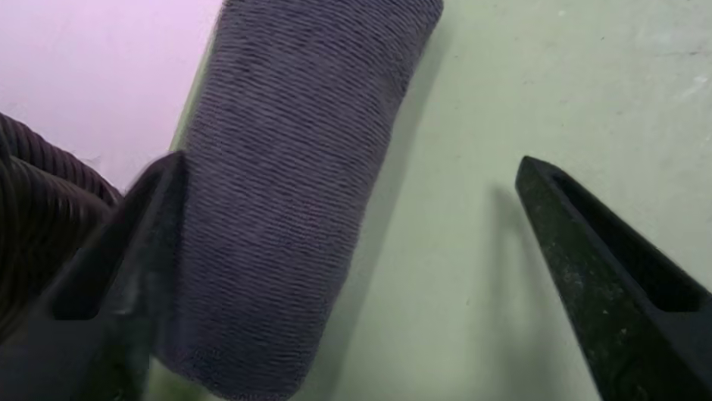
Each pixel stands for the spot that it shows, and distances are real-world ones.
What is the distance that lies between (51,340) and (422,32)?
0.373 ft

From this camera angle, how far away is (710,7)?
0.134 m

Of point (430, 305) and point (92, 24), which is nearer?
point (430, 305)

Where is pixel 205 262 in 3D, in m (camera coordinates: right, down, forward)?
(-0.036, 0.015, 0.116)

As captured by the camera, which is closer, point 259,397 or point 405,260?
point 259,397

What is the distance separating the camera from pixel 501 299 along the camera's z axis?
0.140m

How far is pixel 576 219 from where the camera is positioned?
0.102m

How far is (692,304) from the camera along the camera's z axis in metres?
0.084

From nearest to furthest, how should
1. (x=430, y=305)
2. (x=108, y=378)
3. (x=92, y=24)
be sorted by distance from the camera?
1. (x=108, y=378)
2. (x=430, y=305)
3. (x=92, y=24)

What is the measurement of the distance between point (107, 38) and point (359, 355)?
0.170 meters

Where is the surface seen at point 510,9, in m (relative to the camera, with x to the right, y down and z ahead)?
(0.046, -0.058, 0.149)

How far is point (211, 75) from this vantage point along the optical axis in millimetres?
123

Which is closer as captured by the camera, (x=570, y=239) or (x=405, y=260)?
(x=570, y=239)

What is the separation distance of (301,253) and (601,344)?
2.56 inches

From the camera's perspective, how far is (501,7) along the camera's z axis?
15.0 centimetres

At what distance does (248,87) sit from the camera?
0.117 metres

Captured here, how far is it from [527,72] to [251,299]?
101mm

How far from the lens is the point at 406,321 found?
0.146m

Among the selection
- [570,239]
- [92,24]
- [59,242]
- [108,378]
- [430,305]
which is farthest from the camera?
[92,24]

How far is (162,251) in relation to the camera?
0.099 metres

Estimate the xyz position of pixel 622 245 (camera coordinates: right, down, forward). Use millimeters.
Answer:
(50, 9, 97)

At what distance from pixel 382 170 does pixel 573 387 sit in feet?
0.257
